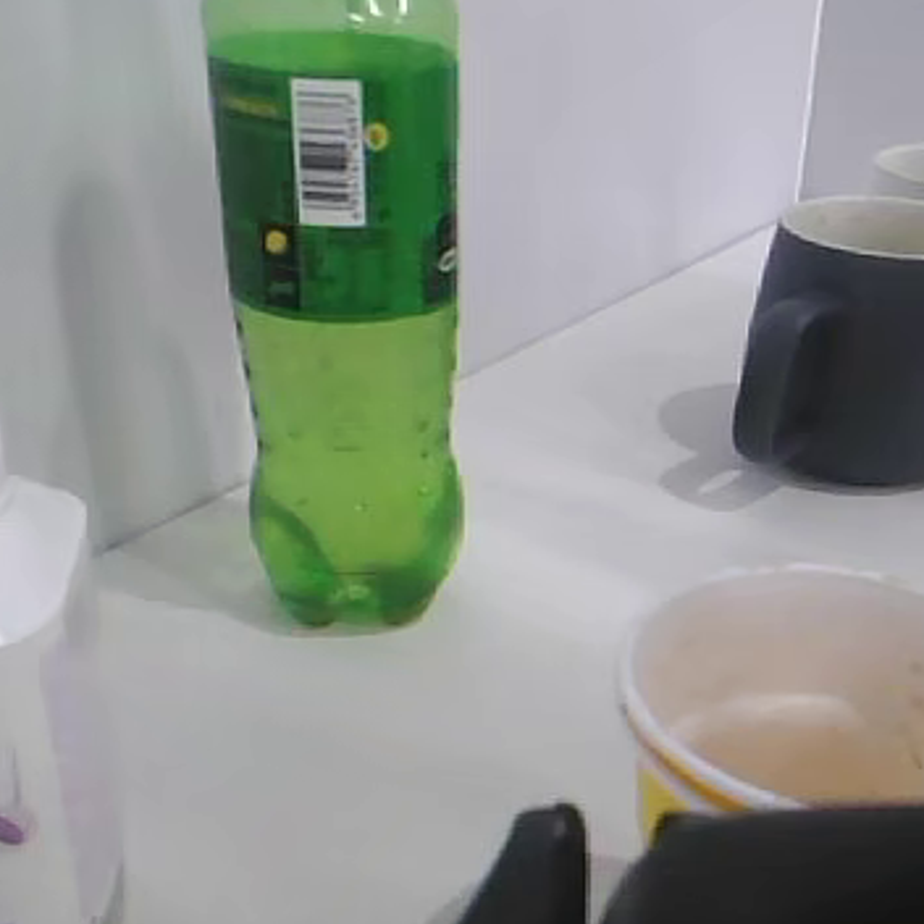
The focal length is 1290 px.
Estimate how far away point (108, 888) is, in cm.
23.7
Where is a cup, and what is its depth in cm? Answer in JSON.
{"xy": [880, 313], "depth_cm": 43.0}
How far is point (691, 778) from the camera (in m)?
0.193
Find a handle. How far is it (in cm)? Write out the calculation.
Pixel: (786, 332)
Edges: (752, 460), (802, 294)
Apparent size = √((802 − 752)² + (460 − 294)²) = 173 px
Physical size ≈ 5.7 cm
Depth = focal length × physical size / apparent size = 1290 × 5.7 / 173 = 42.5 cm
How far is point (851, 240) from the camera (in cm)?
48.8
